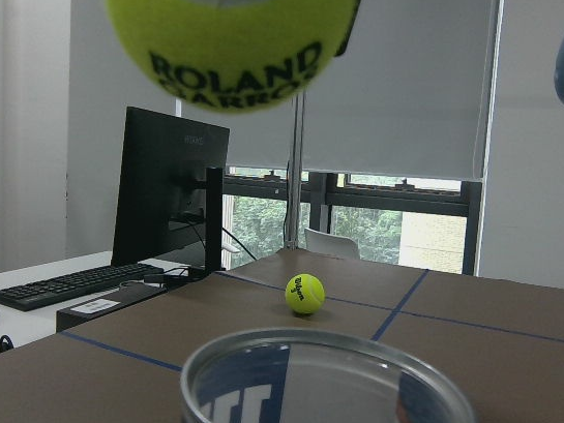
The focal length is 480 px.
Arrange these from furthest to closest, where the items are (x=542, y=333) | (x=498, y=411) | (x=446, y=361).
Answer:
(x=542, y=333)
(x=446, y=361)
(x=498, y=411)

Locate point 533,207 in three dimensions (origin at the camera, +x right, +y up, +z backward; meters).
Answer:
(1.165, 0.019, -2.216)

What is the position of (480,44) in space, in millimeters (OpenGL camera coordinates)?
(954, 801, -2286)

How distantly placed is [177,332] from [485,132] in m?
2.04

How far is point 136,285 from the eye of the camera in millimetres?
1069

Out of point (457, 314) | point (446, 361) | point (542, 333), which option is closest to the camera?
point (446, 361)

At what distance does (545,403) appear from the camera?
56.3cm

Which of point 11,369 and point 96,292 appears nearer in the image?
point 11,369

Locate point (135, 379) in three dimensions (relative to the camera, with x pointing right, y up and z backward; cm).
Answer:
(-17.1, -19.6, -56.5)

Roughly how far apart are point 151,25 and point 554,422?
58.8cm

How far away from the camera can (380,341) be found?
0.72 meters

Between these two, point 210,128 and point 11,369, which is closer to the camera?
point 11,369

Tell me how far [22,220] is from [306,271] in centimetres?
174.1

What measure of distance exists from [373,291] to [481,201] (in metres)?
1.56

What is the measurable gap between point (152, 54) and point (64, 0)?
92.60 inches

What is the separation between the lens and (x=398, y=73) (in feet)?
7.99

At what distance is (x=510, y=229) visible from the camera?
2.26 meters

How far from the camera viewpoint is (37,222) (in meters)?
2.26

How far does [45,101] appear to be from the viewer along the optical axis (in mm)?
2183

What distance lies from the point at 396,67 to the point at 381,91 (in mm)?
139

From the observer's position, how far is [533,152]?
220.3 cm

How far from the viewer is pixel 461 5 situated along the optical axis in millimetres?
2300

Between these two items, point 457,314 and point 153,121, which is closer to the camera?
point 457,314
